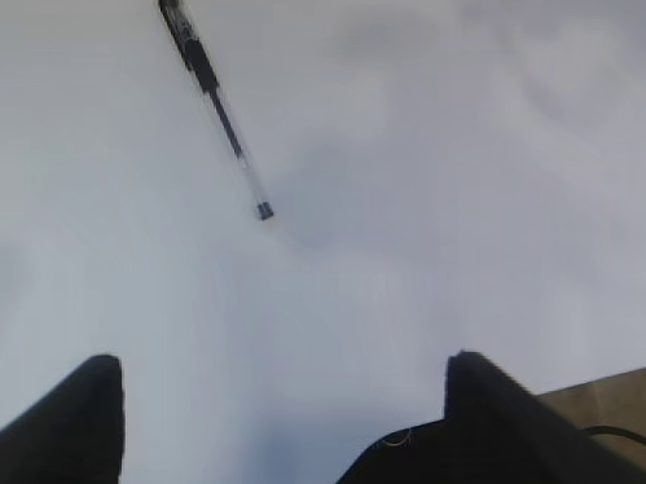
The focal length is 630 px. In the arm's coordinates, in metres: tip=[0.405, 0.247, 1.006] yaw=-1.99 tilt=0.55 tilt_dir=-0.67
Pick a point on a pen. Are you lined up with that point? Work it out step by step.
Pen: at (183, 31)
Where the gripper would land: (214, 358)
Gap right in the image ≈ -0.023 m
Gap up in the image ≈ 0.188 m
Image right, in the arm's axes = (cos(yaw), sin(yaw)) = (cos(-1.99), sin(-1.99)) = (-0.407, -0.913)
Image up, in the arm's axes = (-sin(yaw), cos(yaw)) = (0.913, -0.407)
Move = gap right * image right + gap up * image up = -0.023 * (-0.407, -0.913) + 0.188 * (0.913, -0.407) = (0.181, -0.056) m
New position = tip + move = (0.405, 0.247) + (0.181, -0.056) = (0.586, 0.191) m
Length of the move = sqrt(0.181^2 + (-0.056)^2) = 0.189 m
Lined up (within 0.02 m)? 0.189 >= 0.02, so no
